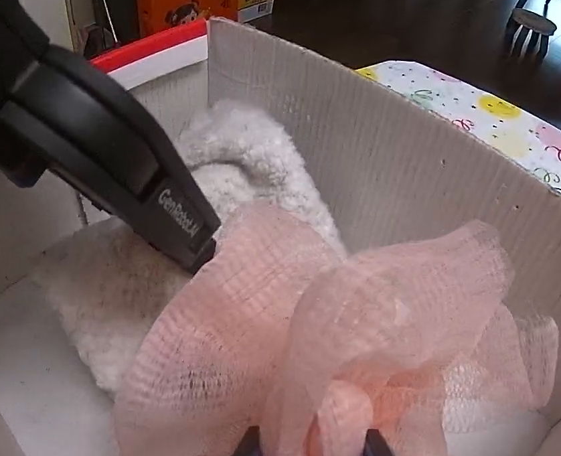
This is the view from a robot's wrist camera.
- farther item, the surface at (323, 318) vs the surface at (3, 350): the surface at (3, 350)
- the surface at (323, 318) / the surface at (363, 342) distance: 13 millimeters
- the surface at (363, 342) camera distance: 131 millimeters
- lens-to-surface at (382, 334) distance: 132 millimeters
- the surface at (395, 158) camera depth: 267 millimeters
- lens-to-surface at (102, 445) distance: 216 millimeters
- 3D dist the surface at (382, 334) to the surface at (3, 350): 228 millimeters
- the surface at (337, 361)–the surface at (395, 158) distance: 163 millimeters
